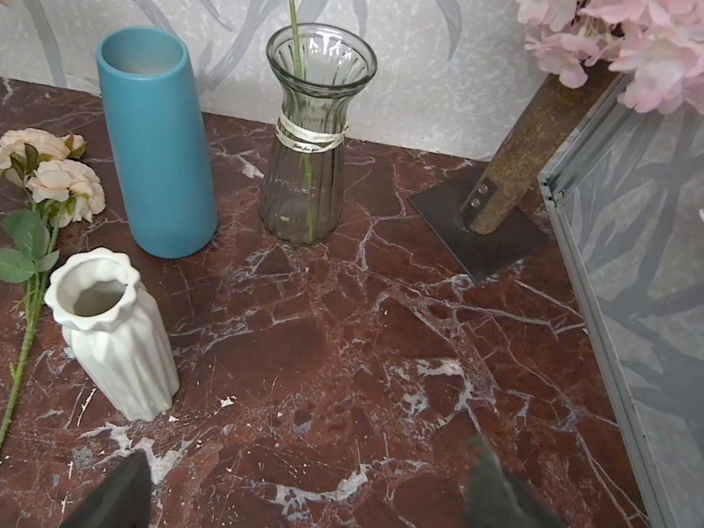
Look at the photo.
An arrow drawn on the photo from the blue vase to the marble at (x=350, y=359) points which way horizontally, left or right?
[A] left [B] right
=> [B] right
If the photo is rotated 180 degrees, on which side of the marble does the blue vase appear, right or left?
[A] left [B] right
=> [B] right
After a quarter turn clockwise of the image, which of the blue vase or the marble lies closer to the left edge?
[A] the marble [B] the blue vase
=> [A] the marble
